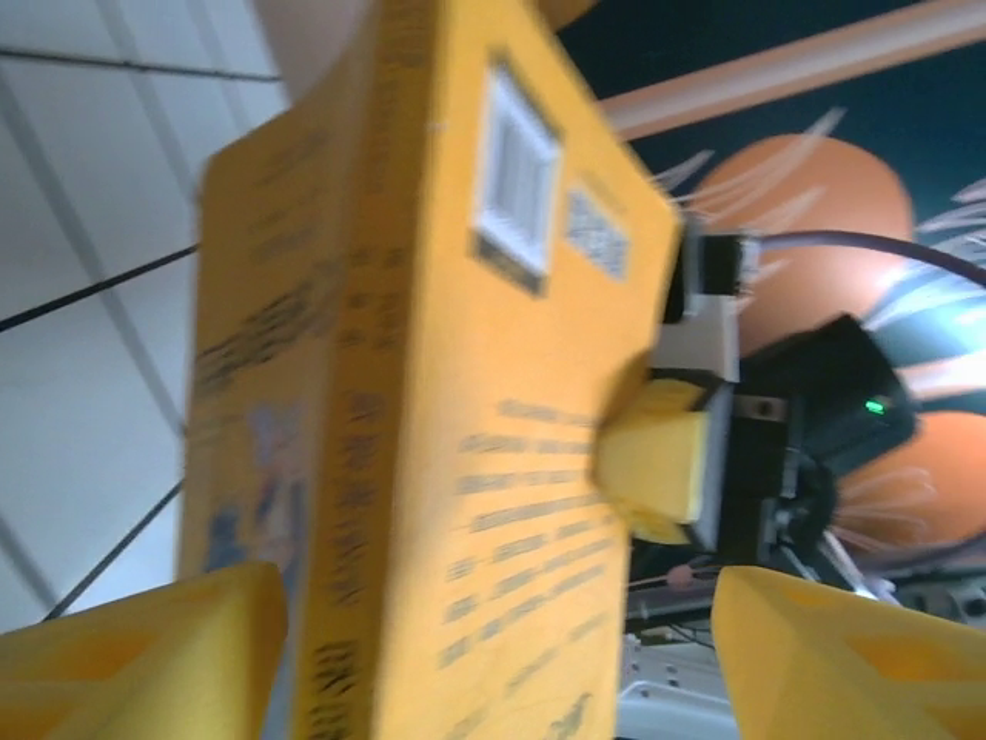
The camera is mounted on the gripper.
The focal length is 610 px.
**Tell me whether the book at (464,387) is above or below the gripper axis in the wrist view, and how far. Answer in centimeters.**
2.2 cm up

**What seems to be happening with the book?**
A robot gripper seems to be holding or handling the book, with another gripper nearby.

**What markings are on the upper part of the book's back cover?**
There is a white rectangle with a barcode on it.

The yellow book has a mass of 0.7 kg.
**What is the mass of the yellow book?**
The yellow book has a mass of 0.7 kg.

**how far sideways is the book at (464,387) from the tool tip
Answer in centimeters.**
0.6 cm to the left

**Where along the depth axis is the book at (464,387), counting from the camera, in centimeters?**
Around 10.8 cm

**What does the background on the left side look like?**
White panels with dark lines

